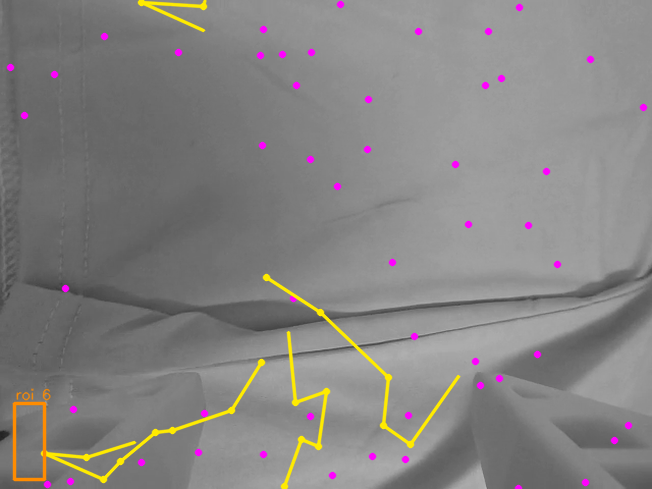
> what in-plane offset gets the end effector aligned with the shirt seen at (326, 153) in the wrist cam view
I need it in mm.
left 4, up 36
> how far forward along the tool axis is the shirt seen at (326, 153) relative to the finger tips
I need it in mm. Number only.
89
